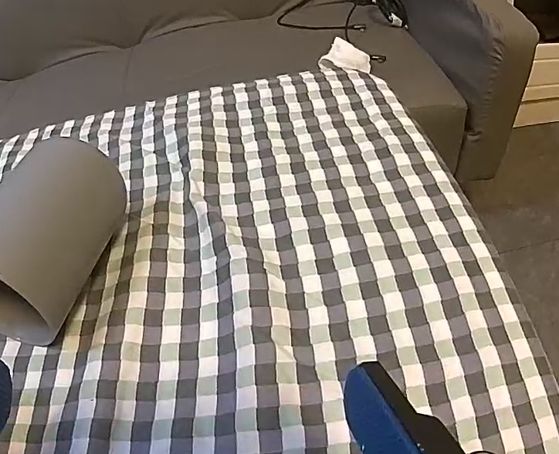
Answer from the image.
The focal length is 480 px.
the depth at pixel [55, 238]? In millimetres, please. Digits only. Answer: 208
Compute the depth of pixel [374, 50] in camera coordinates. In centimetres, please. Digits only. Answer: 82.3
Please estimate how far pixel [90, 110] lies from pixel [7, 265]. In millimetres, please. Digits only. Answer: 700
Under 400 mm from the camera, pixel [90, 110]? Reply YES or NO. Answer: NO.
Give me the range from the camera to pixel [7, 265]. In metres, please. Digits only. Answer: 0.183
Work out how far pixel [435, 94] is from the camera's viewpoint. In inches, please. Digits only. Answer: 28.7
